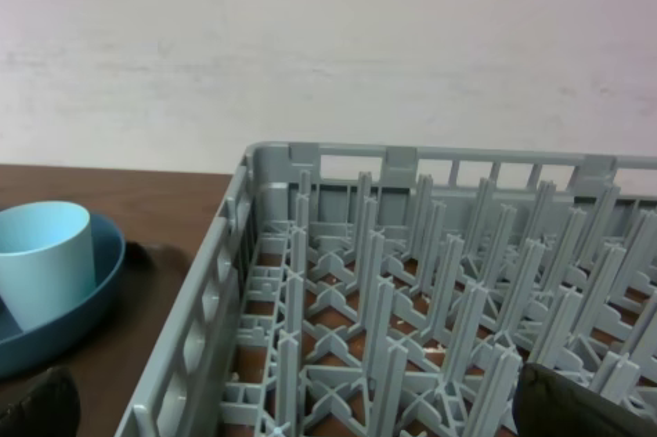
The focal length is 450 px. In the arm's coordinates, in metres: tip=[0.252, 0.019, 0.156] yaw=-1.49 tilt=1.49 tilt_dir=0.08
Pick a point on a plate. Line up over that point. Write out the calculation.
Plate: pixel (6, 350)
Spot straight below the gripper: below the image
Offset right in the image ~ -0.180 m
Offset up in the image ~ 0.145 m
Image right, in the arm's axes = (cos(yaw), sin(yaw)) = (cos(-1.49), sin(-1.49)) = (0.081, -0.997)
Image up, in the arm's axes = (-sin(yaw), cos(yaw)) = (0.997, 0.081)
Move = offset right * image right + offset up * image up = -0.180 * (0.081, -0.997) + 0.145 * (0.997, 0.081) = (0.130, 0.191) m
New position = tip + move = (0.252, 0.019) + (0.130, 0.191) = (0.382, 0.210) m
Distance to move = sqrt(0.130**2 + 0.191**2) = 0.231 m
Lined up already (within 0.02 m)? 0.231 >= 0.02, so no
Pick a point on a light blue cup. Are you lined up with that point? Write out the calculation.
Light blue cup: pixel (33, 289)
Spot straight below the gripper: below the image
Offset right in the image ~ -0.170 m
Offset up in the image ~ 0.176 m
Image right, in the arm's axes = (cos(yaw), sin(yaw)) = (cos(-1.49), sin(-1.49)) = (0.081, -0.997)
Image up, in the arm's axes = (-sin(yaw), cos(yaw)) = (0.997, 0.081)
Move = offset right * image right + offset up * image up = -0.170 * (0.081, -0.997) + 0.176 * (0.997, 0.081) = (0.162, 0.184) m
New position = tip + move = (0.252, 0.019) + (0.162, 0.184) = (0.414, 0.203) m
Distance to move = sqrt(0.162**2 + 0.184**2) = 0.245 m
Lined up (within 0.02 m)? 0.245 >= 0.02, so no
